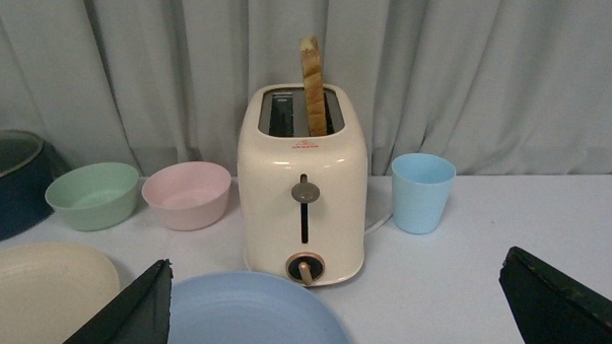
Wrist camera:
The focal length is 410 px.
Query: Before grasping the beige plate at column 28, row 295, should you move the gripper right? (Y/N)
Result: N
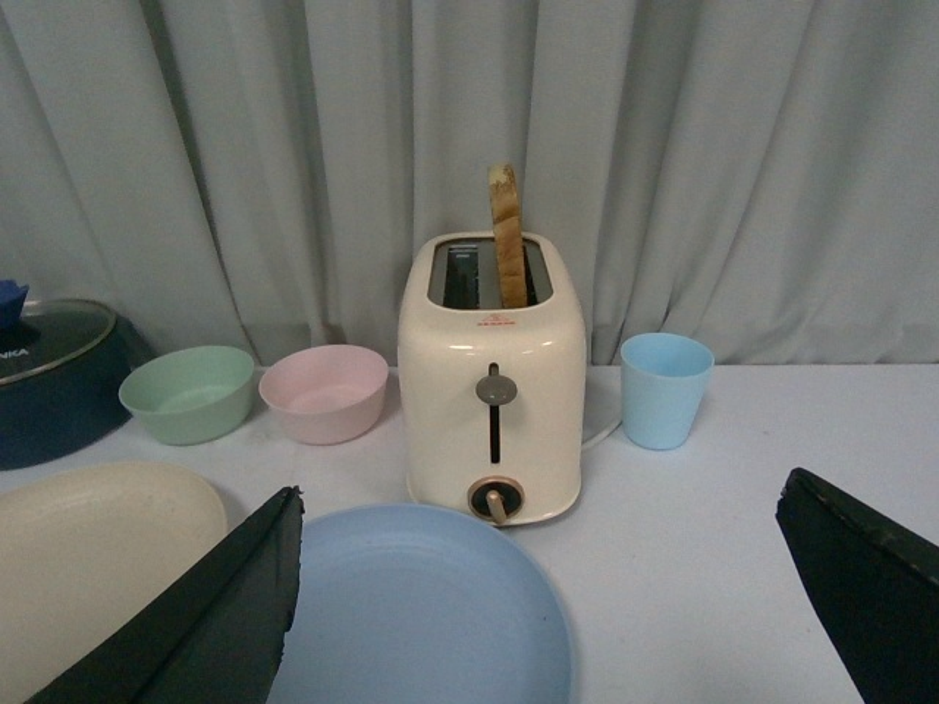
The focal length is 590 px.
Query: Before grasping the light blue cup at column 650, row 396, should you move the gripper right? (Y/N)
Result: Y
